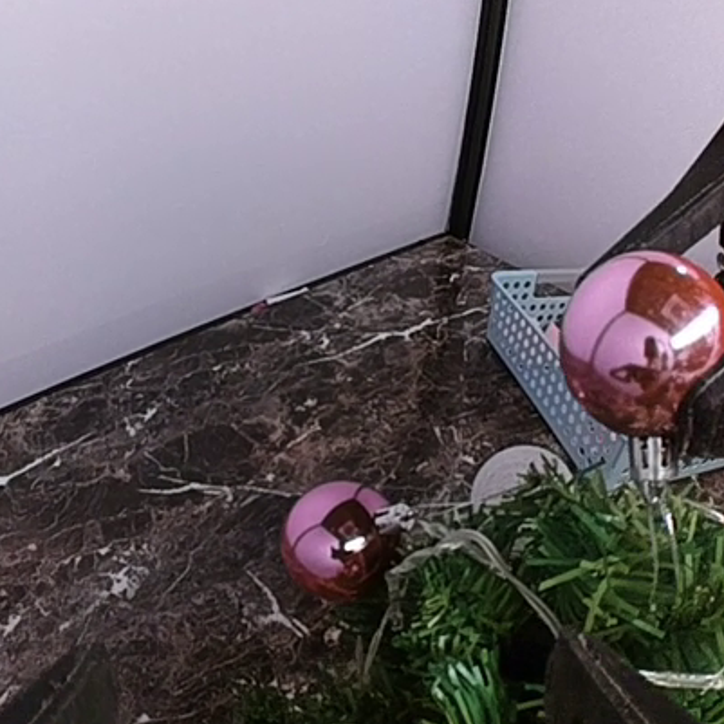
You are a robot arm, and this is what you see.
<question>does the tool need to go right to center on the shiny pink bauble at pixel 650,324
(yes/no)</question>
<answer>Yes</answer>
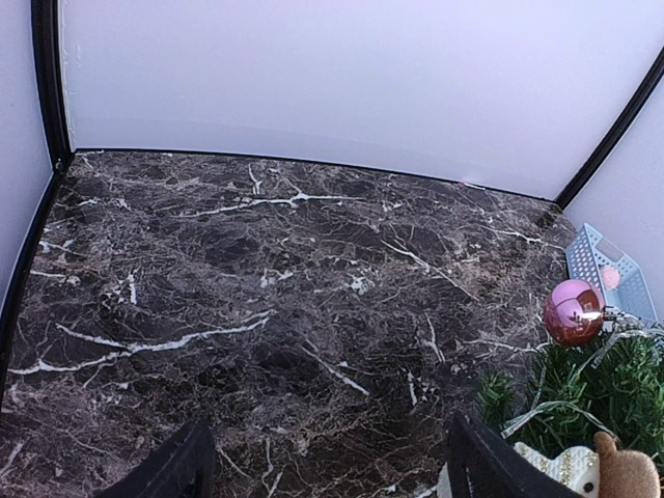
<question>does the tool need to go right to center on the pink bauble at pixel 575,305
(yes/no)</question>
<answer>Yes</answer>
